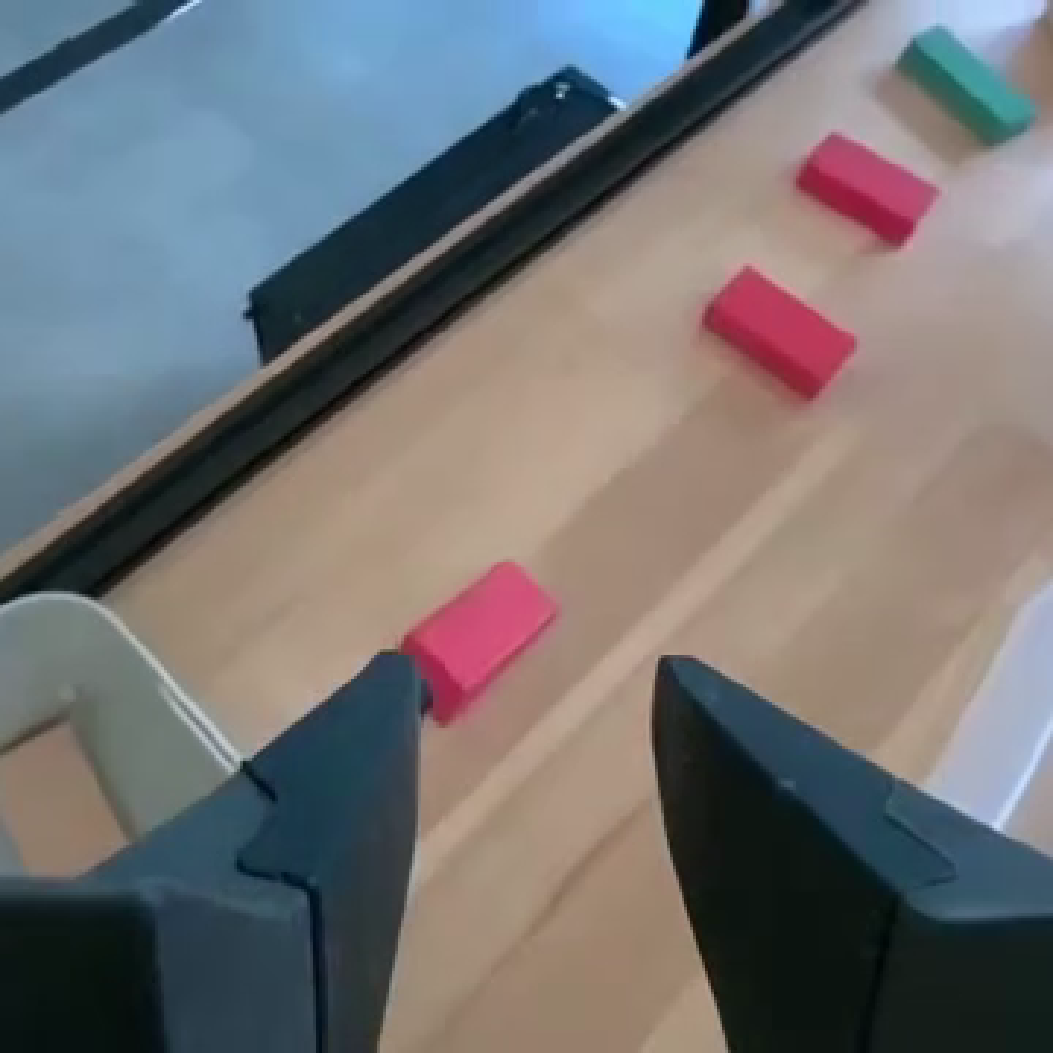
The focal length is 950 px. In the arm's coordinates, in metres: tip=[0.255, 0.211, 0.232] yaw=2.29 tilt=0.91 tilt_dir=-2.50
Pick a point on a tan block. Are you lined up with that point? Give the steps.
Tan block: at (51, 797)
Where the gripper would land if lowered vertically: (423, 976)
Offset right in the picture ~ -0.122 m
Offset up in the picture ~ 0.049 m
Picture right, in the arm's axes = (cos(yaw), sin(yaw)) = (cos(2.29), sin(2.29)) = (-0.659, 0.752)
Picture up, in the arm's axes = (-sin(yaw), cos(yaw)) = (-0.752, -0.659)
Move = offset right * picture right + offset up * picture up = -0.122 * (-0.659, 0.752) + 0.049 * (-0.752, -0.659) = (0.044, -0.124) m
New position = tip + move = (0.255, 0.211) + (0.044, -0.124) = (0.299, 0.087) m
Length of the move = sqrt(0.044**2 + (-0.124)**2) = 0.132 m
Lined up (within 0.02 m)? 0.132 >= 0.02, so no
